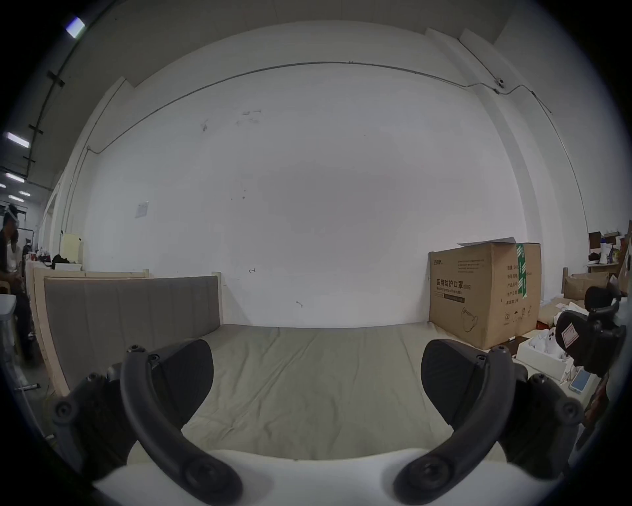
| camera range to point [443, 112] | 1.3 metres |
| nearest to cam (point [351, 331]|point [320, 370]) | point [320, 370] |
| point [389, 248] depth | 1.2 metres |
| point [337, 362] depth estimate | 0.7 metres |
